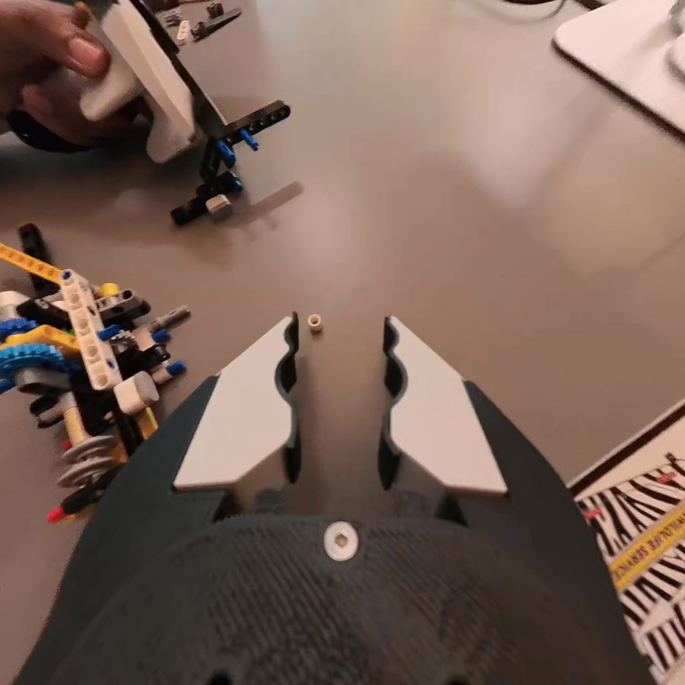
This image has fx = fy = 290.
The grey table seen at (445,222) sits 19.4 cm from the camera.
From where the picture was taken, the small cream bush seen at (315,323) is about 17.4 cm away.
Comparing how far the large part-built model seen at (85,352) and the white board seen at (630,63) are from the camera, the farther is the white board.
